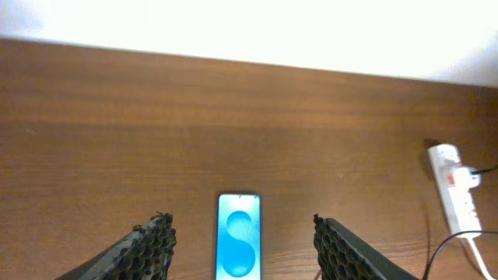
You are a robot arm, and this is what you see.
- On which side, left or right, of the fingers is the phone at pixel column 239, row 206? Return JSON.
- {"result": "left"}
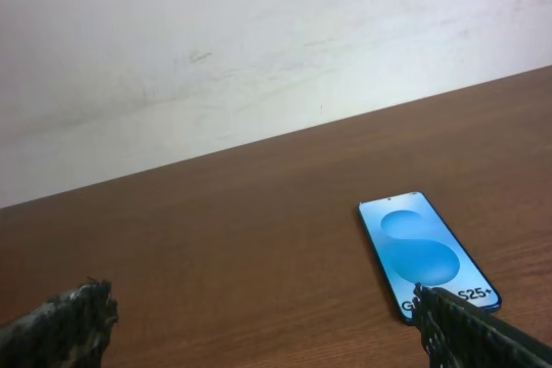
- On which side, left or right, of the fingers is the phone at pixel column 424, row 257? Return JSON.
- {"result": "right"}
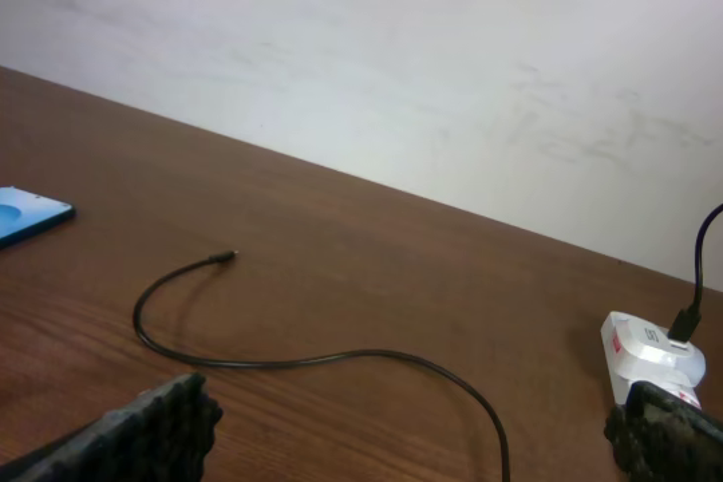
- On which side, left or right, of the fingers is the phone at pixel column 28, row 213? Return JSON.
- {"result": "left"}
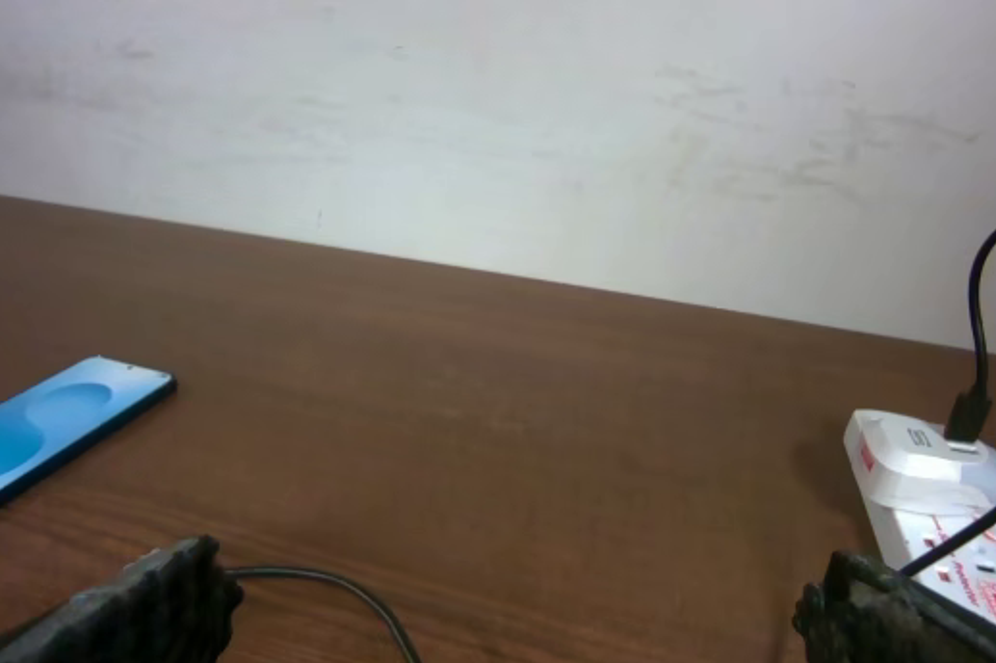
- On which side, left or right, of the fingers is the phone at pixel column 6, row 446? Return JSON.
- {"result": "left"}
